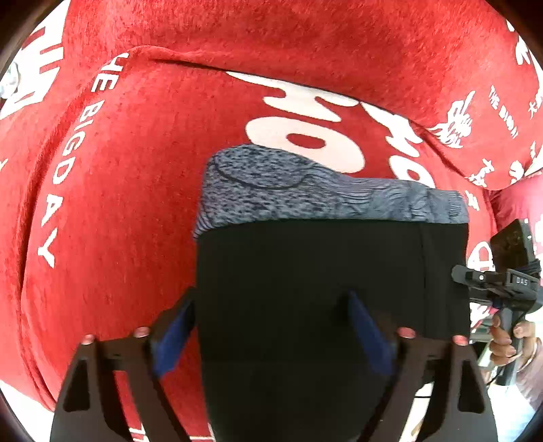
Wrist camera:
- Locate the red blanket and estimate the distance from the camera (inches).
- <119, 204>, 5.1in
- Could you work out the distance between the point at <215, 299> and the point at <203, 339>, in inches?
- 0.8in
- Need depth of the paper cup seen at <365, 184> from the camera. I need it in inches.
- can't see any paper cup
